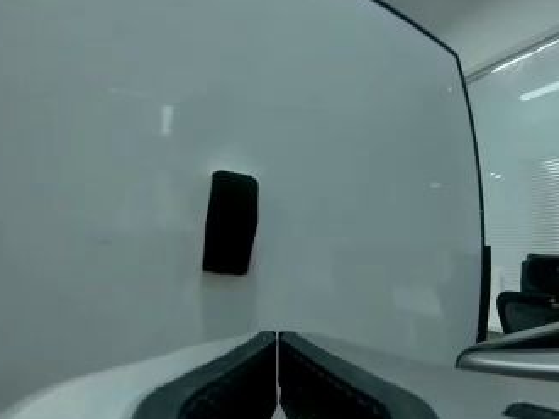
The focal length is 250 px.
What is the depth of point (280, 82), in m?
0.346
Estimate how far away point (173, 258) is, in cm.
26.6
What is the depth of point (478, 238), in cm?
53.6
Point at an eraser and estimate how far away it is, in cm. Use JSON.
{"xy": [229, 223], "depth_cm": 26.4}
